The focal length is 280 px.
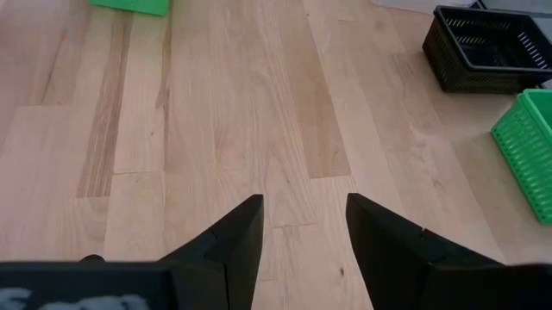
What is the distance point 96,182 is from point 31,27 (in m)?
0.217

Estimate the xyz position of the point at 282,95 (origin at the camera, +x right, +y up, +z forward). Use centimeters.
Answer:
(0.6, 7.3, 32.8)

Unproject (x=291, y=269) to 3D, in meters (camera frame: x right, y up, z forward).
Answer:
(0.013, -0.097, 0.240)

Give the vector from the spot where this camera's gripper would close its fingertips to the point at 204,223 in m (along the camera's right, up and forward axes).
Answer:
(-0.074, -0.040, 0.137)

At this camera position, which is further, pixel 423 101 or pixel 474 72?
pixel 423 101

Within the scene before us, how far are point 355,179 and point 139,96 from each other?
244 millimetres

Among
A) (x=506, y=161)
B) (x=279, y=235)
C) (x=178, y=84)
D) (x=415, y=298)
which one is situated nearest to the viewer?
(x=415, y=298)

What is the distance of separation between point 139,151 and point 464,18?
0.445 metres

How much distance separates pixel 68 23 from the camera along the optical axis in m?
0.325

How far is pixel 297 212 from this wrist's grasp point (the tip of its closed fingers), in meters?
0.160

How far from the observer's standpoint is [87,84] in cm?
29.2

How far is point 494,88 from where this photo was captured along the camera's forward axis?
0.368m

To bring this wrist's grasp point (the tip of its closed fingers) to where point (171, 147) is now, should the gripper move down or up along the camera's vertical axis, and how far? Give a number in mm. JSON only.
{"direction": "up", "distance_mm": 28}

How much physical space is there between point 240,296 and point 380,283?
3.9cm

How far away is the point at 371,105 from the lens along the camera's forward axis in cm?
34.4

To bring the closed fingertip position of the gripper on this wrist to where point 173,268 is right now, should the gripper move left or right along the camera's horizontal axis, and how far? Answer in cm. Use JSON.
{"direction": "left", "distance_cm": 2.4}

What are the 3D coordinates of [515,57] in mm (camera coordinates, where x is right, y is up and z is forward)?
(343, 145, 401)

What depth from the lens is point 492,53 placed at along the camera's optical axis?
42.1 centimetres

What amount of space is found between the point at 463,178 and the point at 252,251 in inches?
12.60

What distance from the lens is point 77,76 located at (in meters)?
0.295

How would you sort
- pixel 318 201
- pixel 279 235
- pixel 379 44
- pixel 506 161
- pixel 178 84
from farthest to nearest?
pixel 379 44, pixel 506 161, pixel 178 84, pixel 318 201, pixel 279 235

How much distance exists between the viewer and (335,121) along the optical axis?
323 mm

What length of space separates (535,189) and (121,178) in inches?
16.77

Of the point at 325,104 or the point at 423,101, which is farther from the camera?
the point at 423,101

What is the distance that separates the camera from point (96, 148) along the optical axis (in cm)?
26.1

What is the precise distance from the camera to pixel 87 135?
266 mm
